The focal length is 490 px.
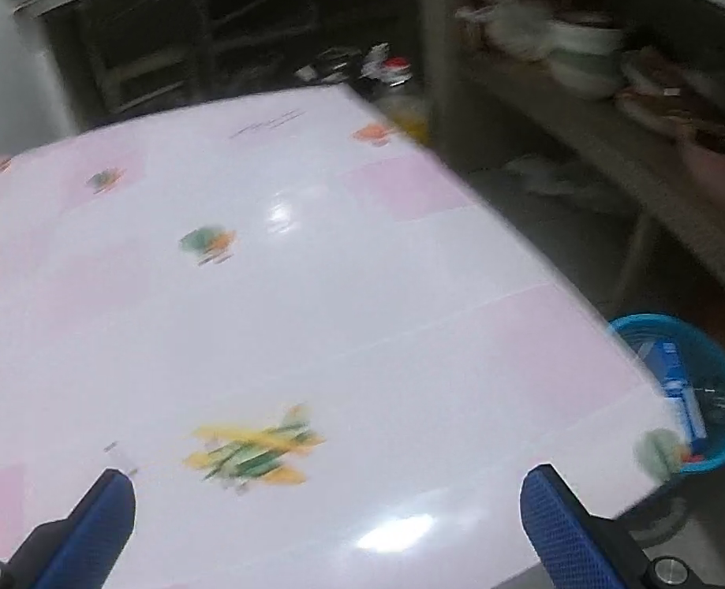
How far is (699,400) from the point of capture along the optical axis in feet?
1.731

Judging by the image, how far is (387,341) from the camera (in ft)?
0.935

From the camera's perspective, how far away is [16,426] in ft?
0.820

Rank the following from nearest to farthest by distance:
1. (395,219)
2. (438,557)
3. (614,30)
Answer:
(438,557) < (395,219) < (614,30)

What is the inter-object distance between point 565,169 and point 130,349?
4.007ft

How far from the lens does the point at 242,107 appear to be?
1.902 ft

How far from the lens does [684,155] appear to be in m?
0.605

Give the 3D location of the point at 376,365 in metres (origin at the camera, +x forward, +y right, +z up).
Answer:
(0.273, 0.008, -0.040)

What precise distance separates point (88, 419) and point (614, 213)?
1.236 metres

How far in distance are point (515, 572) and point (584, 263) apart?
96.8 centimetres

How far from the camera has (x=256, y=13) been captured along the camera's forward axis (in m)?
1.320

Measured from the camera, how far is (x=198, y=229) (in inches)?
15.24

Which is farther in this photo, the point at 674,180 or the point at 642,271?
the point at 642,271

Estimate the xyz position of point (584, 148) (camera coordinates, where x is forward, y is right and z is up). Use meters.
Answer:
(0.768, 0.391, 0.263)

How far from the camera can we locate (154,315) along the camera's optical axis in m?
0.315

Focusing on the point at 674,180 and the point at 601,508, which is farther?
the point at 674,180

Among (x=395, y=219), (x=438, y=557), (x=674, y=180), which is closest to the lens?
(x=438, y=557)

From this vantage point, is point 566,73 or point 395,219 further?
point 566,73

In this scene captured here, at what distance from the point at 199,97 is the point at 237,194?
133.2 cm

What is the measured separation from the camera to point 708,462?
1.475 ft

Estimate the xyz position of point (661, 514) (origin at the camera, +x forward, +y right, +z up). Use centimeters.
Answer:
(60.7, 48.6, -33.4)

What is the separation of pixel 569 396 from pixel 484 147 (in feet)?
3.794

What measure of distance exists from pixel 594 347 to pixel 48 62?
132.8 centimetres
